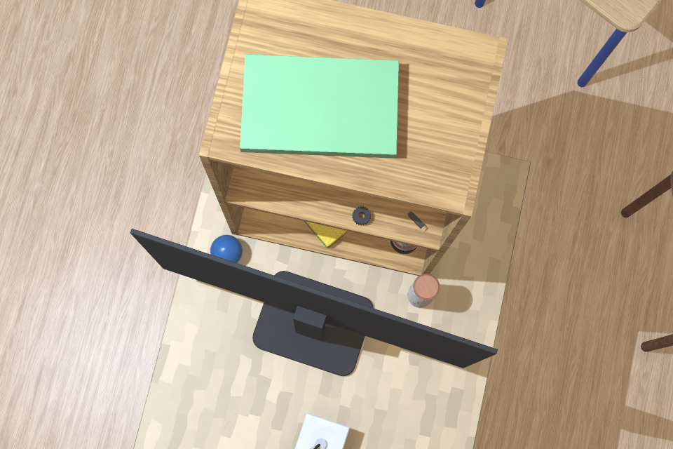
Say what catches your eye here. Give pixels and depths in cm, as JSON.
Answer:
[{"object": "gear", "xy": [359, 219], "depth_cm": 187.2}, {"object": "plug", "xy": [417, 220], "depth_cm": 188.1}]

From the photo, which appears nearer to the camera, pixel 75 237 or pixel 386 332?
pixel 386 332

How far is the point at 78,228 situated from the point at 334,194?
50.28 inches

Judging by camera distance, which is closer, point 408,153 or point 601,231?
point 408,153

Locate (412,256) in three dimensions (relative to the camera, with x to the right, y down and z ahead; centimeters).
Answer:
(15.9, 6.7, 219.3)

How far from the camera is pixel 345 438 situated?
6.791ft

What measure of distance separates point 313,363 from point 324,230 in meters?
0.27

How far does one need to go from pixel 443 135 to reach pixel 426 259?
0.58 metres

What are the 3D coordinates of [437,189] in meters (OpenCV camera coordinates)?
(0.151, -0.053, 1.576)

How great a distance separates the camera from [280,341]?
2.16 metres

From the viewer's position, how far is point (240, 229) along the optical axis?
2.20 m

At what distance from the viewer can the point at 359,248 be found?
2194 millimetres

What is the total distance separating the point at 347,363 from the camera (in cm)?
215.1

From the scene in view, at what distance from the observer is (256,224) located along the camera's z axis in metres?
2.20

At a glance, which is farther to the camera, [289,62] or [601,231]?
[601,231]

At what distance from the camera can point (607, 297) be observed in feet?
9.64

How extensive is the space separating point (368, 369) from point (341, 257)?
23.8 centimetres

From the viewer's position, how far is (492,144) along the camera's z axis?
3.02 m
